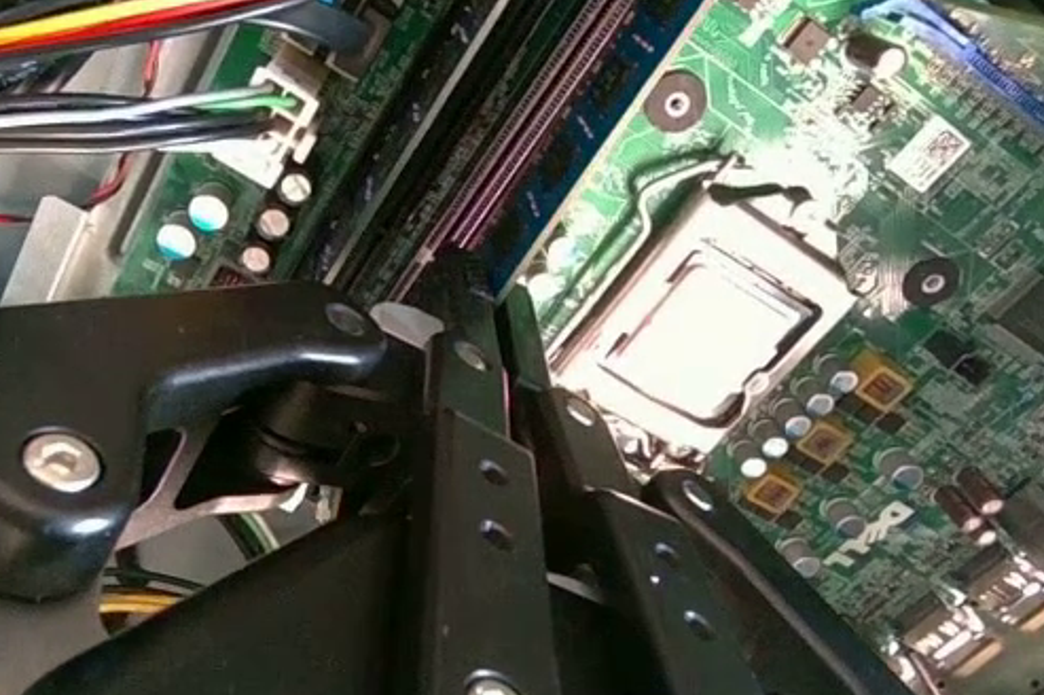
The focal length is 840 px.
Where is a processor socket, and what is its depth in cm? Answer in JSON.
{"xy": [716, 308], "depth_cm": 18.4}
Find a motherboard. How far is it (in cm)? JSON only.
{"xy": [778, 174], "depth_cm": 17.2}
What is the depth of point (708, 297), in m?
0.182
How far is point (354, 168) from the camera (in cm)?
16.2
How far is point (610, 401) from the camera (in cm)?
19.6
